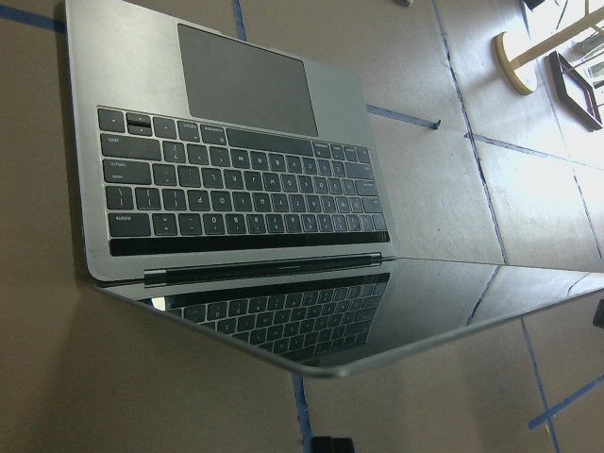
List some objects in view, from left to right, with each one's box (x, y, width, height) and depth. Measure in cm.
1. silver laptop: [66, 0, 538, 376], 35.0 cm
2. round wooden stand: [494, 7, 110, 88], 84.2 cm
3. dark rectangular frame: [548, 51, 54, 79], 101.9 cm

